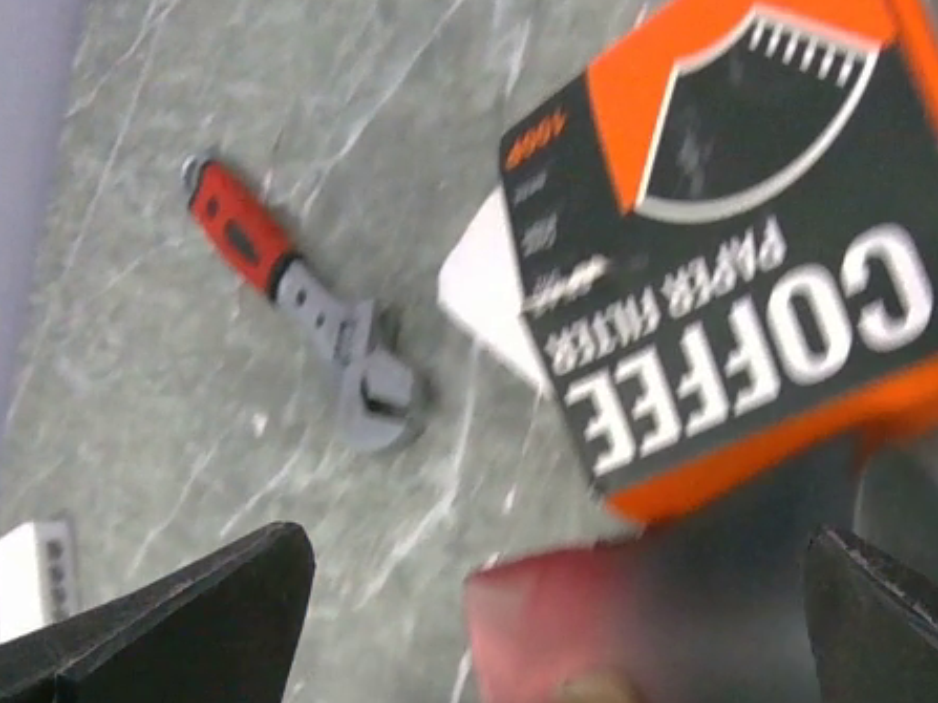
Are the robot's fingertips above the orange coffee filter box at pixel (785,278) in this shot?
No.
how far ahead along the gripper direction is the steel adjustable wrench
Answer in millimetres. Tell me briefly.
Around 216 millimeters forward.
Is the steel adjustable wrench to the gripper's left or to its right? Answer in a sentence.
That's left.
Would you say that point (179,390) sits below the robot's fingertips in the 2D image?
No.
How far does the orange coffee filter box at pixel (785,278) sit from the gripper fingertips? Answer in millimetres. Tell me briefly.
approx 122 millimeters
